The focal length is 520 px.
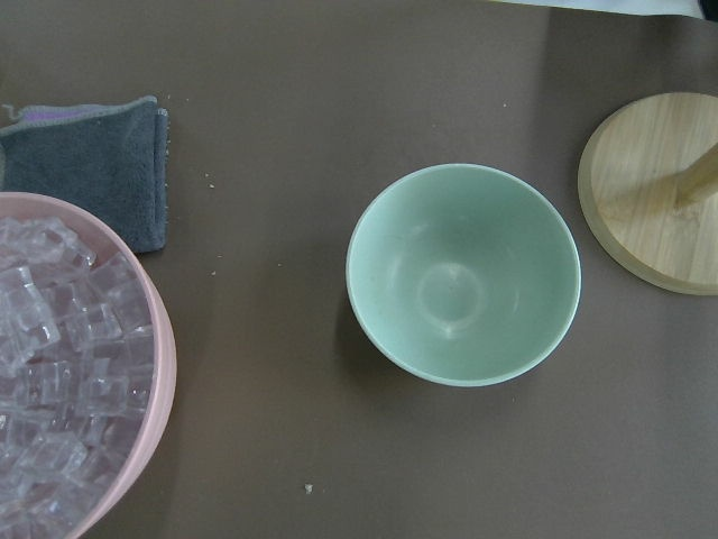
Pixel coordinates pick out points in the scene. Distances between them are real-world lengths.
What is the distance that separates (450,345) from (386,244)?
0.249 feet

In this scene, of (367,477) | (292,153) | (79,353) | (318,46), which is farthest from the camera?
(318,46)

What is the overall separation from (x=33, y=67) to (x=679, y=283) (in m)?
0.516

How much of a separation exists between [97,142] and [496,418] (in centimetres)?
34.9

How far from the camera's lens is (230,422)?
33.8cm

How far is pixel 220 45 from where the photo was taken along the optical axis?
0.421 metres

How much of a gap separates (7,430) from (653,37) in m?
0.520

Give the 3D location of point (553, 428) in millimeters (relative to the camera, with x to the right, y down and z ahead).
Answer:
(122, 102, 328)

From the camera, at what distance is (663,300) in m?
0.347

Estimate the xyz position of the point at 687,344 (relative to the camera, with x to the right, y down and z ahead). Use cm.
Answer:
(21.3, 5.0, 33.8)

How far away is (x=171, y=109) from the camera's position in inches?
16.00

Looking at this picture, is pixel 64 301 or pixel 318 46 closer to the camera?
pixel 64 301

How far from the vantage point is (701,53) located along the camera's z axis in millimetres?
397

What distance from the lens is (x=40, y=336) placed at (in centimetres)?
30.1

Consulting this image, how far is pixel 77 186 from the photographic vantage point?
38.1 cm

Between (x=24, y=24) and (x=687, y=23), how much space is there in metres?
0.543

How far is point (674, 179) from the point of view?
35.7 cm

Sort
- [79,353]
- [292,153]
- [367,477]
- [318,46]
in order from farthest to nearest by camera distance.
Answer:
[318,46], [292,153], [367,477], [79,353]

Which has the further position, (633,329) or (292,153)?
(292,153)

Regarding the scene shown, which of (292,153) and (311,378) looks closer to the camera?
(311,378)

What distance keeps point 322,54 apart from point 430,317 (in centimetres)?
22.9

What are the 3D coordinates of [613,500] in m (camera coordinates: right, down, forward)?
(0.154, 0.141, 0.315)

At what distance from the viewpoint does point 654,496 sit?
1.030ft
